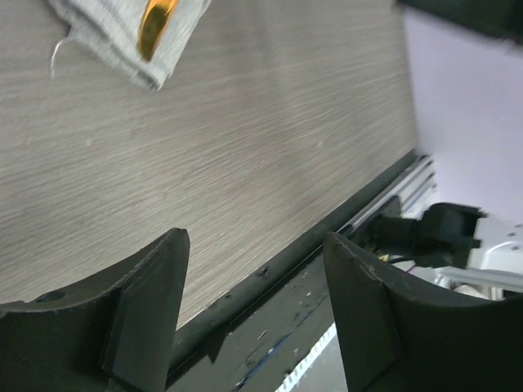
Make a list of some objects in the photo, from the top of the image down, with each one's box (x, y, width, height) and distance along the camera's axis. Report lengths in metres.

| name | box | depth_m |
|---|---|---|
| gray cloth | [48, 0, 162, 90] | 0.214 |
| orange object | [138, 0, 41, 61] | 0.243 |

